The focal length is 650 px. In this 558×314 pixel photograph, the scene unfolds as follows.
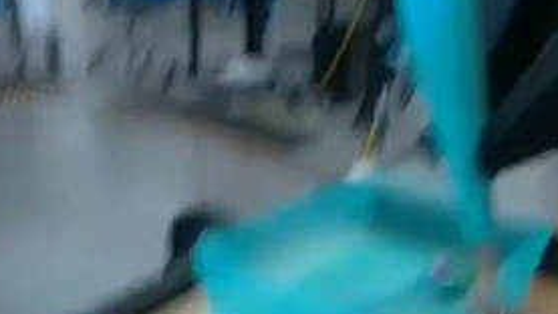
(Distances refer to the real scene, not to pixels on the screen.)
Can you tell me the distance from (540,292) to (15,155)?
10.801 ft

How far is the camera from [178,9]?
16.701 ft

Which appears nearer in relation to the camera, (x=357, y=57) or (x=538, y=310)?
(x=538, y=310)

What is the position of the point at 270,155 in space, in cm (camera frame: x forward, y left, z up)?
(365.0, 3.2, -0.1)

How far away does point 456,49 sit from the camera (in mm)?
169

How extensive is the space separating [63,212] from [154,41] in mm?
2593

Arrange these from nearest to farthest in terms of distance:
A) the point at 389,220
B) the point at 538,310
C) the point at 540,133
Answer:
the point at 540,133 < the point at 538,310 < the point at 389,220

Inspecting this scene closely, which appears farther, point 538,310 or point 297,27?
point 297,27

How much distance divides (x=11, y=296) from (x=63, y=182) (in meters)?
1.048

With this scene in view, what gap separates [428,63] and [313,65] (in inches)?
186.26

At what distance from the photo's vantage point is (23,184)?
3.120 m

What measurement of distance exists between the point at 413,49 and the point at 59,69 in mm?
5289

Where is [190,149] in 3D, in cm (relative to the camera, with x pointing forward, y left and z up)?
(366.9, 46.3, 2.8)

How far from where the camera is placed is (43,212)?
2836 millimetres

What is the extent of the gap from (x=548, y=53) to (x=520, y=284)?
364 millimetres

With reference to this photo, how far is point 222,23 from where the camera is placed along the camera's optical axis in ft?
16.520

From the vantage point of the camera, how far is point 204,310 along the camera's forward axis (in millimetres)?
502

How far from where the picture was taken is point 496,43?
215mm

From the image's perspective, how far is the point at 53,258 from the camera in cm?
245.0

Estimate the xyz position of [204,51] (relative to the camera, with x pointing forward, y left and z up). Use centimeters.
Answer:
(506.4, 52.1, 76.0)

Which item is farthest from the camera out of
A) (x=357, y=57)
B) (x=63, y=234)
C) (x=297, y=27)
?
(x=297, y=27)

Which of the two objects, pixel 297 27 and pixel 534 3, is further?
pixel 297 27

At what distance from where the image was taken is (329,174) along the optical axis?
341.4 centimetres
